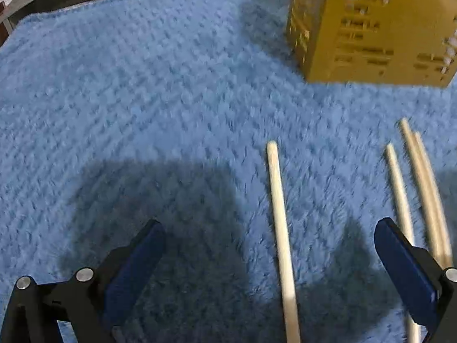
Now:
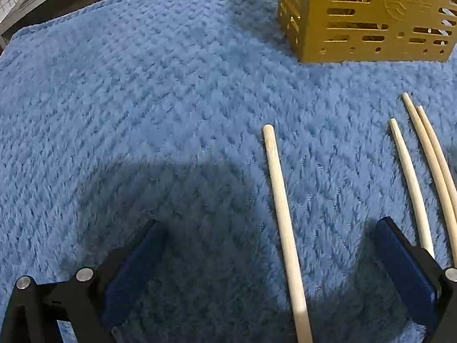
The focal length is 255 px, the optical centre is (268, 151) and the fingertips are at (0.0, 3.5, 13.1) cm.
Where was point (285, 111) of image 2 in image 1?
[288, 128]
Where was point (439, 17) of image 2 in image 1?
[443, 45]
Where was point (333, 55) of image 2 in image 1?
[337, 76]
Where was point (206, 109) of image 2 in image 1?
[212, 120]
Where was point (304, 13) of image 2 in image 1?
[313, 33]
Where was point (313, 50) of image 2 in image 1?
[319, 70]
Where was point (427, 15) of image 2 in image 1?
[431, 43]
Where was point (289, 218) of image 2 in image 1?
[286, 232]
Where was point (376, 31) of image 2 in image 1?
[381, 56]
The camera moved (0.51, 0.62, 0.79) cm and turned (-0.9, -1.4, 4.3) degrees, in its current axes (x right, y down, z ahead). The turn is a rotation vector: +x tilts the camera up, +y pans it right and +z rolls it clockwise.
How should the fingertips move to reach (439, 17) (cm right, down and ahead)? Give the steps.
In image 1: (443, 45)
Lens distortion: too large to triangulate
Depth by eye ≈ 14.4 cm
Right of the camera ≈ 13.3 cm
Down from the camera ≈ -10.4 cm
Offset = (right, down, depth) - fingertips = (13.3, -10.4, 14.4) - (0.0, 3.5, 13.1) = (13.3, -13.9, 1.3) cm
Would closing now pinch that exact spot? no
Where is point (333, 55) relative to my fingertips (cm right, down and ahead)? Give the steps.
In image 1: (337, 76)
Lens distortion: too large to triangulate
Depth by eye ≈ 16.8 cm
Right of the camera ≈ 4.6 cm
Down from the camera ≈ -6.8 cm
Offset = (right, down, depth) - fingertips = (4.6, -6.8, 16.8) - (0.0, 3.5, 13.1) = (4.6, -10.3, 3.7) cm
Would closing now pinch that exact spot? no
